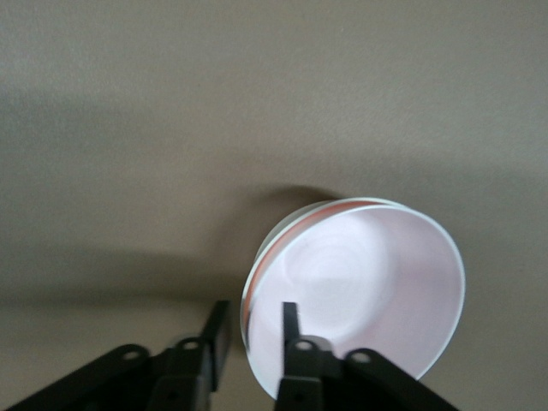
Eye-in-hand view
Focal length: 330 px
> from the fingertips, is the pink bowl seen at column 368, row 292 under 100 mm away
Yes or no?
yes
